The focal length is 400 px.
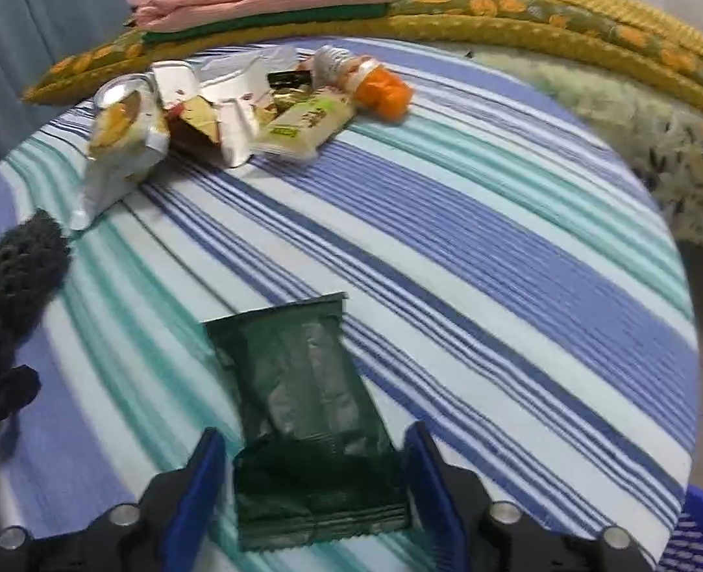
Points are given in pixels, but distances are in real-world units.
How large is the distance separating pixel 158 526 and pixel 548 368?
13.8 centimetres

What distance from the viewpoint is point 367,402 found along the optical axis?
12.0 centimetres

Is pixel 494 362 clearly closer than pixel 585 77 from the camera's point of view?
Yes

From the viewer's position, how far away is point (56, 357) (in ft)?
0.492

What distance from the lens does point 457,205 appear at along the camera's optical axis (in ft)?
0.649

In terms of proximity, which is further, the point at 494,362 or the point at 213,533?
the point at 494,362

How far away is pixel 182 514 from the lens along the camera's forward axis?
71mm

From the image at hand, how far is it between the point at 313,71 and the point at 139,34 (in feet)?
1.405

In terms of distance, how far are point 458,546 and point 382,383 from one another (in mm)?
73

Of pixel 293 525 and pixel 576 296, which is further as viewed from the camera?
pixel 576 296

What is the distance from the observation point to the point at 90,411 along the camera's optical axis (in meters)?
0.132

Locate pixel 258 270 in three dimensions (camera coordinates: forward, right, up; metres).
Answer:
(0.175, -0.041, 0.007)

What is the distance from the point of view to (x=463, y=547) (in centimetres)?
6.5

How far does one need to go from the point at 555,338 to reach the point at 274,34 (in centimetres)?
49.4

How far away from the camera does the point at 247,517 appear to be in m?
0.105

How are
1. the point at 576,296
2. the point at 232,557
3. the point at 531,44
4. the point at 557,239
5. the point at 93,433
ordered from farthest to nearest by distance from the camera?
the point at 531,44 > the point at 557,239 > the point at 576,296 > the point at 93,433 > the point at 232,557

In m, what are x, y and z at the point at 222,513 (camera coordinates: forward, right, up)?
(0.108, -0.040, -0.072)

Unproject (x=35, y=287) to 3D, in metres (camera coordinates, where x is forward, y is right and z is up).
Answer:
(0.160, -0.163, 0.005)

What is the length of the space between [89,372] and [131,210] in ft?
0.380

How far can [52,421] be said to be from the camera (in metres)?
0.128

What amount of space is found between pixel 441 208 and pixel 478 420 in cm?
11.0

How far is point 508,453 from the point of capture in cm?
11.7

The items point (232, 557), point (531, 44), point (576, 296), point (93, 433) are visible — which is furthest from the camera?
point (531, 44)
